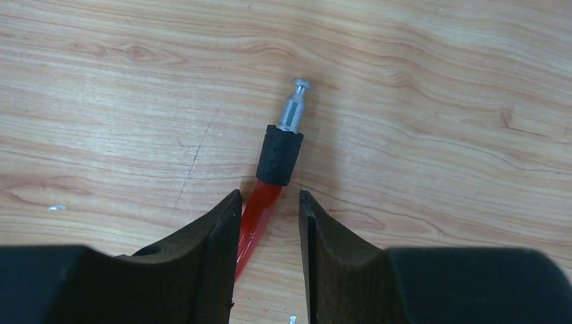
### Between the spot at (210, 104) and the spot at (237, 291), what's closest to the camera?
The spot at (210, 104)

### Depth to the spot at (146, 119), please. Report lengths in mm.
About 144 mm

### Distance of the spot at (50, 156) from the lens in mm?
About 152 mm

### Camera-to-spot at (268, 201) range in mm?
About 147 mm

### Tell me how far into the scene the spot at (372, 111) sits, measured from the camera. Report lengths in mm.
About 138 mm

